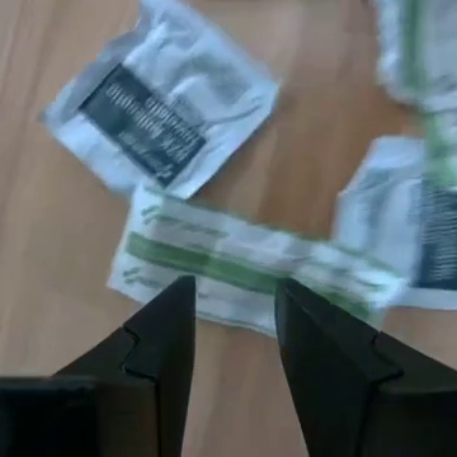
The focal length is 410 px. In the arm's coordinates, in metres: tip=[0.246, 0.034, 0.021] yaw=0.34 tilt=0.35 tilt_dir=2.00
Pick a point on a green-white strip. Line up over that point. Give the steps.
Green-white strip: pixel (250, 259)
Spot straight below the gripper: (235, 293)
Error right in the picture ~ 0.005 m
Error up in the picture ~ 0.011 m
Picture right, in the arm's axes = (cos(yaw), sin(yaw)) = (cos(0.34), sin(0.34)) = (0.943, 0.333)
Picture up, in the arm's axes = (-sin(yaw), cos(yaw)) = (-0.333, 0.943)
Move = error right * picture right + error up * picture up = 0.005 * (0.943, 0.333) + 0.011 * (-0.333, 0.943) = (0.001, 0.012) m
New position = tip + move = (0.246, 0.034) + (0.001, 0.012) = (0.247, 0.046) m
Length of the move = sqrt(0.001**2 + 0.012**2) = 0.012 m
Lined up to begin with (within 0.02 m)? 0.012 < 0.02, so yes
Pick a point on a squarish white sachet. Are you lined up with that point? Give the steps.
Squarish white sachet: pixel (160, 97)
Spot straight below the gripper: (235, 293)
Error right in the picture ~ -0.022 m
Error up in the picture ~ 0.059 m
Picture right, in the arm's axes = (cos(yaw), sin(yaw)) = (cos(0.34), sin(0.34)) = (0.943, 0.333)
Picture up, in the arm's axes = (-sin(yaw), cos(yaw)) = (-0.333, 0.943)
Move = error right * picture right + error up * picture up = -0.022 * (0.943, 0.333) + 0.059 * (-0.333, 0.943) = (-0.040, 0.048) m
New position = tip + move = (0.246, 0.034) + (-0.040, 0.048) = (0.206, 0.082) m
Length of the move = sqrt((-0.040)**2 + 0.048**2) = 0.062 m
Lined up (within 0.02 m)? 0.062 >= 0.02, so no
